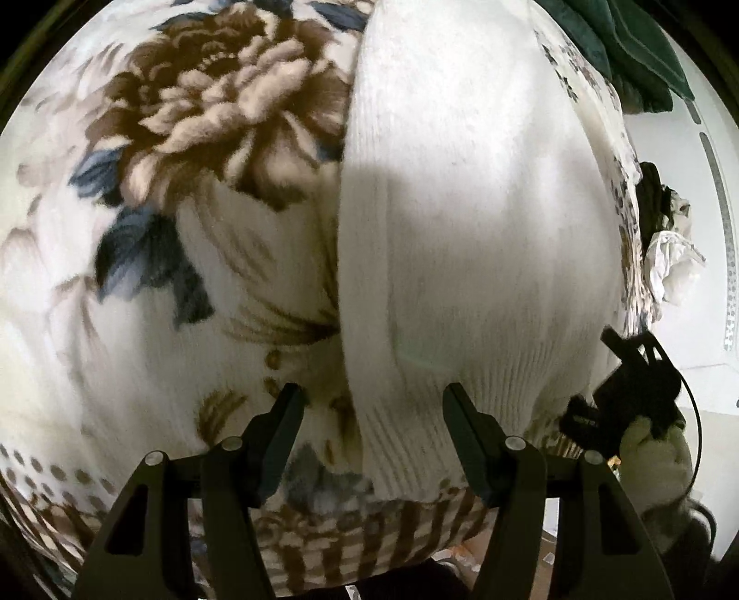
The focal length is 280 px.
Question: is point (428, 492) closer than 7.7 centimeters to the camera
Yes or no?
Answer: no

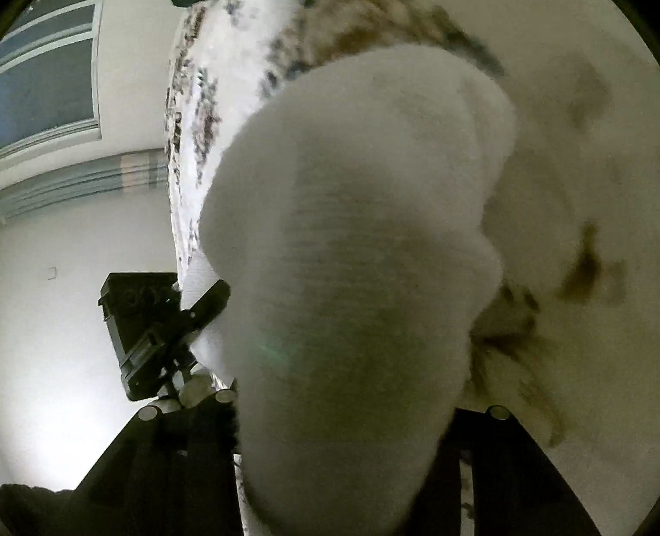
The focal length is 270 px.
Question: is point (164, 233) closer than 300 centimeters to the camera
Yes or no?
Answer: yes

